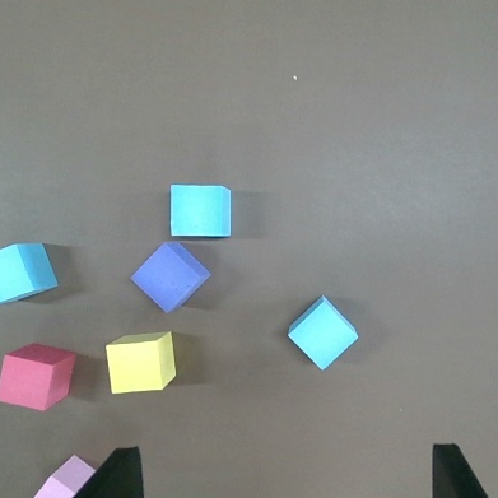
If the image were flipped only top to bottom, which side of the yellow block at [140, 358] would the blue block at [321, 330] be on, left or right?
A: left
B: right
B
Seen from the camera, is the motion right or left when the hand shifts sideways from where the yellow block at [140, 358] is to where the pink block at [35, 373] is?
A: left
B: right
A
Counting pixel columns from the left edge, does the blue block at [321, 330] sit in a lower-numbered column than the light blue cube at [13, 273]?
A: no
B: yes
A
